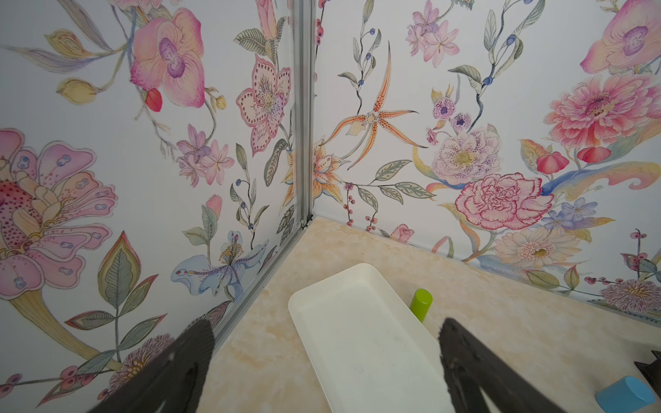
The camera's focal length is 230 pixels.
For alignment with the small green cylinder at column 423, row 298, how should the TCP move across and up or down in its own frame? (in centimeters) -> Right 16.7 cm, down 23.4 cm
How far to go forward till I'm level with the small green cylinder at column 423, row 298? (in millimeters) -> 224 mm
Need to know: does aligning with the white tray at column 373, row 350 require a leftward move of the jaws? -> No
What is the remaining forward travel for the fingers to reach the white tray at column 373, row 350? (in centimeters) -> 17.6 cm
